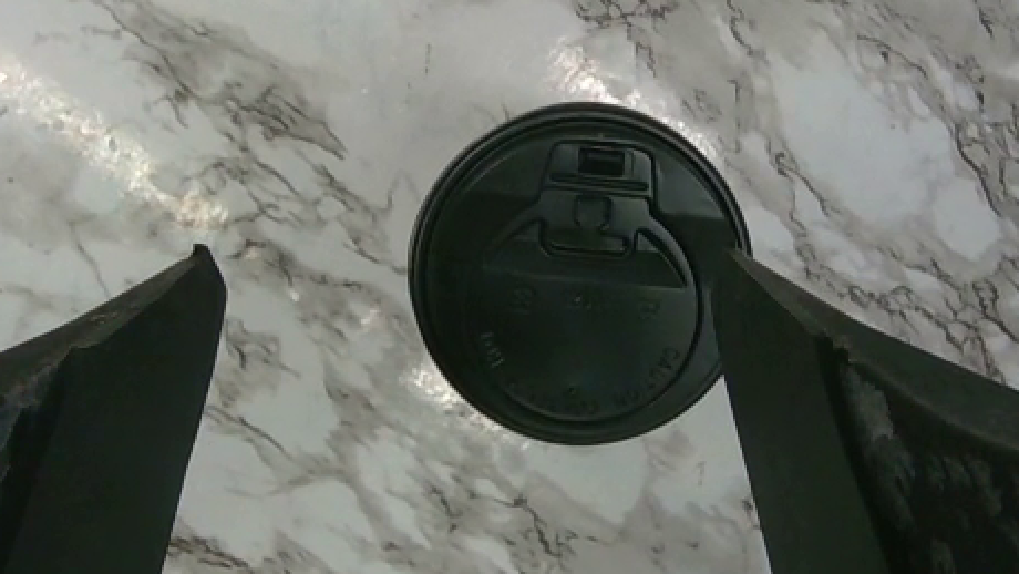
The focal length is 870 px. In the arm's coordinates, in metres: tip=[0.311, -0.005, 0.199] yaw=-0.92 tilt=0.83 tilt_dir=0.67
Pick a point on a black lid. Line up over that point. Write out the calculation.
Black lid: pixel (570, 238)
Spot straight below the gripper: (480, 231)
Error right in the picture ≈ 0.023 m
Error up in the picture ≈ -0.003 m
Picture right, in the arm's axes = (cos(yaw), sin(yaw)) = (cos(-0.92), sin(-0.92)) = (0.606, -0.796)
Picture up, in the arm's axes = (-sin(yaw), cos(yaw)) = (0.796, 0.606)
Move = error right * picture right + error up * picture up = 0.023 * (0.606, -0.796) + (-0.003) * (0.796, 0.606) = (0.012, -0.020) m
Target = tip + move = (0.311, -0.005) + (0.012, -0.020) = (0.323, -0.025) m
Distance to move = sqrt(0.012^2 + (-0.020)^2) = 0.023 m
Lined up before moving (within 0.02 m)? 0.023 >= 0.02, so no
